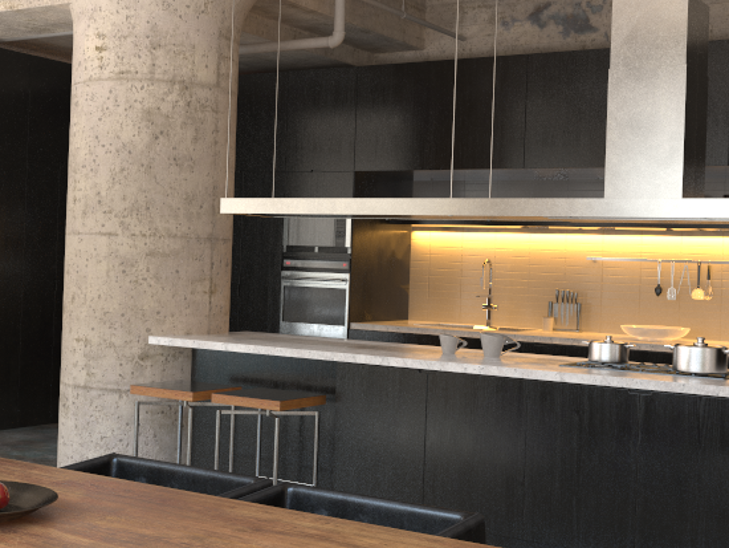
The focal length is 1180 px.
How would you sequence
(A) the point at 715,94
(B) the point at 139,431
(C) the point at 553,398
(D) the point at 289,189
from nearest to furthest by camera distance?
(C) the point at 553,398 → (B) the point at 139,431 → (A) the point at 715,94 → (D) the point at 289,189

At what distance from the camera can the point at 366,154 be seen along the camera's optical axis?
9413 mm

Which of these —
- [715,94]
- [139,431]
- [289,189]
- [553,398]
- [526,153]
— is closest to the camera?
[553,398]

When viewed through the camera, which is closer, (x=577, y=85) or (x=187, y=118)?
(x=187, y=118)

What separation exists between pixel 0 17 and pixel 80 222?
5.66 feet

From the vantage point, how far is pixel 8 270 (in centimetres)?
920

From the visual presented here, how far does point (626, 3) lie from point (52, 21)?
13.4 ft

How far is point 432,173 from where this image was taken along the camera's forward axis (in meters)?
9.42

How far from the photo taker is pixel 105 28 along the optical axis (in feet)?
23.4

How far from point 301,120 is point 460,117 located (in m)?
1.46

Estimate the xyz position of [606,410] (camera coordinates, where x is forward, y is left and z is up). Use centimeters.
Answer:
(556, -112, -63)

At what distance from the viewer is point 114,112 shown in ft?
23.3

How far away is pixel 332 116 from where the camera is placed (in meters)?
9.58

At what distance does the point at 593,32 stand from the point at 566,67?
3.71 ft

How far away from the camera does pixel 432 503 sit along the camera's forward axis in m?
6.01

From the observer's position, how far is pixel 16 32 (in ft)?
27.5

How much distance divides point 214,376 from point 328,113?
3191 millimetres

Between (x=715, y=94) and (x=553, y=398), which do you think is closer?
(x=553, y=398)

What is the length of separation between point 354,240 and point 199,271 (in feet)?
8.10

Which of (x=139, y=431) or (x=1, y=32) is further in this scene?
(x=1, y=32)

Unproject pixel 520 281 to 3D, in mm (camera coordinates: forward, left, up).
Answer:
(9831, -1281, -64)

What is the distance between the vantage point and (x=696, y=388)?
5.35 meters

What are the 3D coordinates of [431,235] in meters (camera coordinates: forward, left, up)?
(10.25, -0.58, 0.34)
